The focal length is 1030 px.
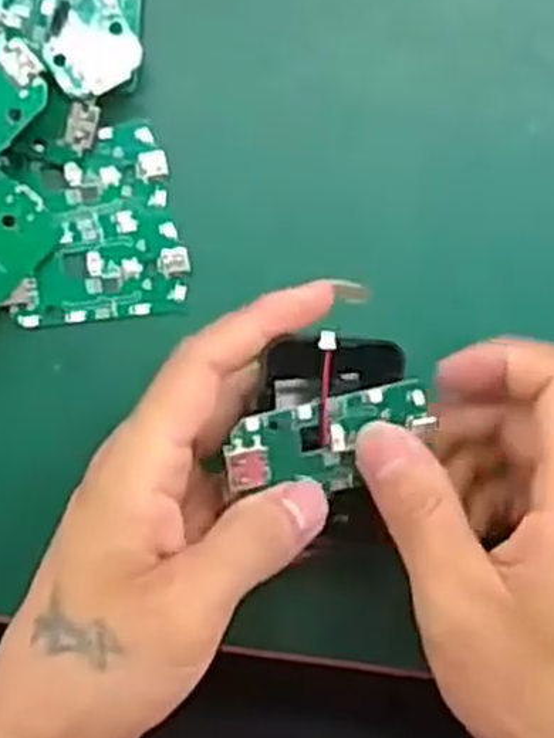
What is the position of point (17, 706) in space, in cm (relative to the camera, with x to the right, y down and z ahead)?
(-7.0, 9.1, 27.7)

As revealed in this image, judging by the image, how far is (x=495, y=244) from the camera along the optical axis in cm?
36.0

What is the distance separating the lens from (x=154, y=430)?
28.3cm

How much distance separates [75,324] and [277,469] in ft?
0.31

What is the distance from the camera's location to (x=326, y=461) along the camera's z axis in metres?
0.31

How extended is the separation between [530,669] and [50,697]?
0.427ft

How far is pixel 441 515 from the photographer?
29.2 cm

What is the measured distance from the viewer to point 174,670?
10.83 inches

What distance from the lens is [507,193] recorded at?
0.36m

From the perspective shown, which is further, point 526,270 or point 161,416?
point 526,270

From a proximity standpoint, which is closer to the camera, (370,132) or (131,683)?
(131,683)

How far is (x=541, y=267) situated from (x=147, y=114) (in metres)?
0.14

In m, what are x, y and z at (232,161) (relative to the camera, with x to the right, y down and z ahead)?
(-0.015, -0.070, 0.355)

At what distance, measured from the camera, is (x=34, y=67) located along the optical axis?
336mm

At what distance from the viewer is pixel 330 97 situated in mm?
353

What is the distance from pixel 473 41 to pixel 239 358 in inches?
5.72

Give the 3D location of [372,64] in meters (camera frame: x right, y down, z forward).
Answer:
(0.033, -0.102, 0.352)

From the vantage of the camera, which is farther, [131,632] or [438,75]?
[438,75]

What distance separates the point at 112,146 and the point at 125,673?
0.18m

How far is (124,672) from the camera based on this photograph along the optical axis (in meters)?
0.27

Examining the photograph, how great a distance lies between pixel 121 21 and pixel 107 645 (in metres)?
0.20
